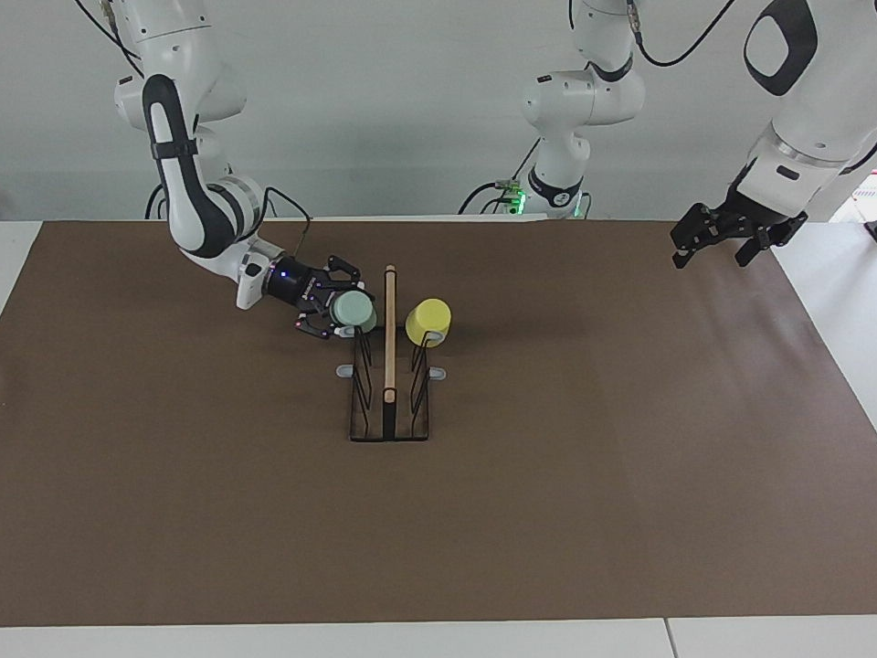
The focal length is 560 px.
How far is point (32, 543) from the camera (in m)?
0.836
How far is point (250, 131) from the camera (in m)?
1.758
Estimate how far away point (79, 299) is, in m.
1.104
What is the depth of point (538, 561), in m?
0.837
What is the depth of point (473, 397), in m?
0.996
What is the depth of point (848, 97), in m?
0.516
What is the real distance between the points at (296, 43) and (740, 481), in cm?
146.2
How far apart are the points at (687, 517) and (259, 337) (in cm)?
78.6
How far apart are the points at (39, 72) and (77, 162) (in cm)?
30.7
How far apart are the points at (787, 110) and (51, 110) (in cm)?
183.3
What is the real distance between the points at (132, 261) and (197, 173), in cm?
45.1
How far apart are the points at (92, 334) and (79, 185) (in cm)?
108.4
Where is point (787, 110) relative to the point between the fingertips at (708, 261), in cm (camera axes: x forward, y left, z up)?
-19.7, 3.2, 13.2
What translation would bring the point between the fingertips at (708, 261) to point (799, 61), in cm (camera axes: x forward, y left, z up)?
-22.1, 3.8, 17.0
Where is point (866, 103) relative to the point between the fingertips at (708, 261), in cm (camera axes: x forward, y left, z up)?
-26.1, 0.6, 11.3
